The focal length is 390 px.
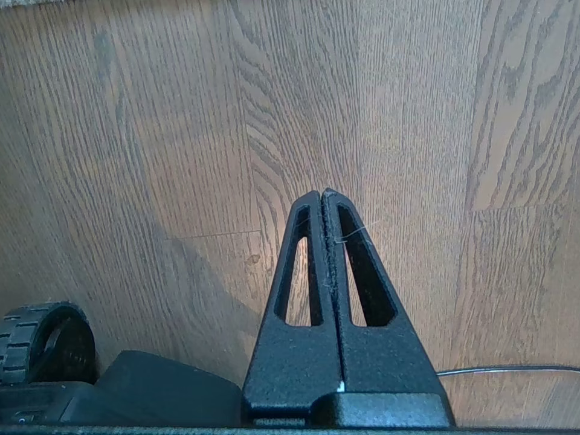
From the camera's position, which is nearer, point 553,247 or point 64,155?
point 64,155

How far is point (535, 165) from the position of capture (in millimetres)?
447

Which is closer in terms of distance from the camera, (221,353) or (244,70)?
(244,70)

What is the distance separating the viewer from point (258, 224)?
47.8cm

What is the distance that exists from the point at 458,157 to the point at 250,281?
0.30m

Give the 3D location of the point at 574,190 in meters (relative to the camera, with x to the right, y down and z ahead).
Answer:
(0.340, -0.033, 0.461)

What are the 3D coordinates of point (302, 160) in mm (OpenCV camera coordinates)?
(14, -65, 446)

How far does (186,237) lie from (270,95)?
203 millimetres

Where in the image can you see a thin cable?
(554,368)

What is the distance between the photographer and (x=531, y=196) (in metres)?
0.46

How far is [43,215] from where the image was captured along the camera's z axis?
475mm

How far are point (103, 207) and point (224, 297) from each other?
19.0 cm

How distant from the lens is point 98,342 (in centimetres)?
55.2

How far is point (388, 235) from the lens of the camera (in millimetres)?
481

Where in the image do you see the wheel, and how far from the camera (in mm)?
(32, 344), 424 mm

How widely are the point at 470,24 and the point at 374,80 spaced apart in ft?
0.35

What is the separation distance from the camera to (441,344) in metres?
0.55

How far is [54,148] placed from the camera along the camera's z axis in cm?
44.2

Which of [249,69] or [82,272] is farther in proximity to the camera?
[82,272]
